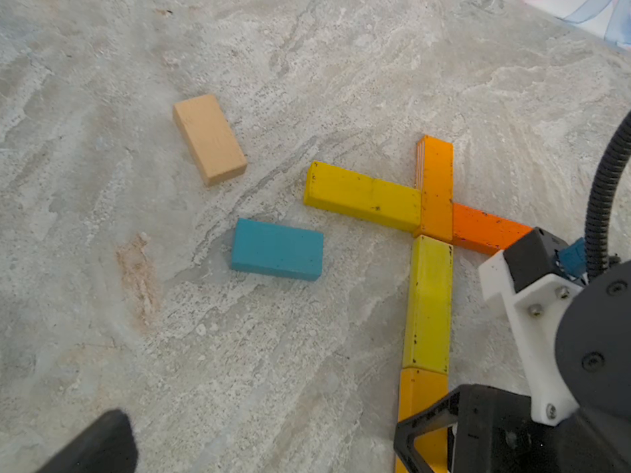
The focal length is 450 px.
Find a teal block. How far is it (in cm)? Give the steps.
Position in the image: (276, 251)
Opposite edges: (233, 243), (322, 256)
Span in the image = sqrt((322 - 233)^2 + (256 - 243)^2) = 90 px
Real span ≈ 5.8 cm
Distance = focal length * real span / span in the image = 450 * 5.8 / 90 = 29.0 cm
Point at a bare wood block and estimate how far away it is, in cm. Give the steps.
Position in the image: (209, 138)
Opposite edges: (190, 98), (229, 178)
Span in the image = sqrt((229 - 190)^2 + (178 - 98)^2) = 89 px
Real span ≈ 6.2 cm
Distance = focal length * real span / span in the image = 450 * 6.2 / 89 = 31.3 cm
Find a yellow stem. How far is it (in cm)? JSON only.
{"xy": [431, 304], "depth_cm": 31.6}
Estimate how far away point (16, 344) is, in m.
0.235
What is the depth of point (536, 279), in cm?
23.4
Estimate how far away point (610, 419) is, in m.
0.111
